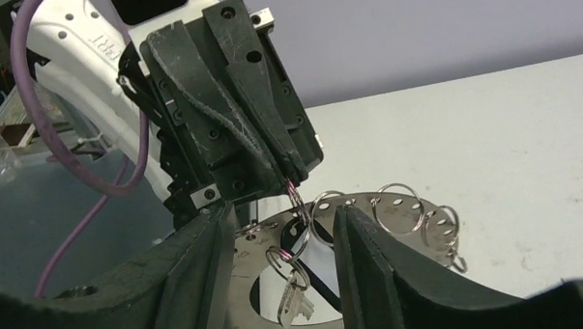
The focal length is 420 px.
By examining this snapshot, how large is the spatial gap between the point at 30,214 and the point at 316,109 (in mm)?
520

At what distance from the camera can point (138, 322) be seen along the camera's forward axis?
6.1cm

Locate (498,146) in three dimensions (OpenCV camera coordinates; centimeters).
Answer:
(30.5, -2.7, 61.6)

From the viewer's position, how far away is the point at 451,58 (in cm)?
73.1

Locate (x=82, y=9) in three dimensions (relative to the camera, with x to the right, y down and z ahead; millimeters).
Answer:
(-189, -141, 377)

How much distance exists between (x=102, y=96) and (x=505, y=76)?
2.107 feet

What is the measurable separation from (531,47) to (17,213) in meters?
0.929

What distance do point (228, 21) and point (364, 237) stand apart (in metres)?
0.151

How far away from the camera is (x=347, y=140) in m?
0.682

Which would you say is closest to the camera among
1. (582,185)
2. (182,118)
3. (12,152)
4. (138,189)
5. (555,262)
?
(182,118)

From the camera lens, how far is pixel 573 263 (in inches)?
18.75

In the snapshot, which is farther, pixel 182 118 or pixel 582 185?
pixel 582 185

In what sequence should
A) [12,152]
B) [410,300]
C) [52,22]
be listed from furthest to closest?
[12,152] > [52,22] > [410,300]

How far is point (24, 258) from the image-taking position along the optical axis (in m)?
0.634

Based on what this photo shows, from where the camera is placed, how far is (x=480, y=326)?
4.6 centimetres

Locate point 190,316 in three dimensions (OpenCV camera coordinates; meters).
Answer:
(-0.022, 0.034, 0.093)

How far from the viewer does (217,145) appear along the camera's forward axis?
0.218m

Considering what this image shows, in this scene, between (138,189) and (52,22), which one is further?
(138,189)

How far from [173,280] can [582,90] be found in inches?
30.43

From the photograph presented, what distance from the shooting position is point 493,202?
1.811 feet

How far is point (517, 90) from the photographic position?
691 millimetres

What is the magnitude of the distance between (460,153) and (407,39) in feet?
0.708

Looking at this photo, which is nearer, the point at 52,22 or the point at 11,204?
the point at 52,22
